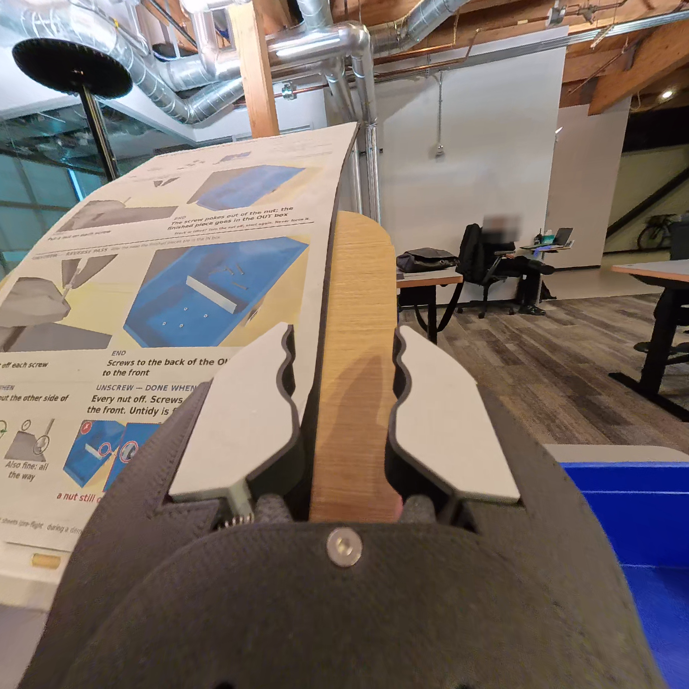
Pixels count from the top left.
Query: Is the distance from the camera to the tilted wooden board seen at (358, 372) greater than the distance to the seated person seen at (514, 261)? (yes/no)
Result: no
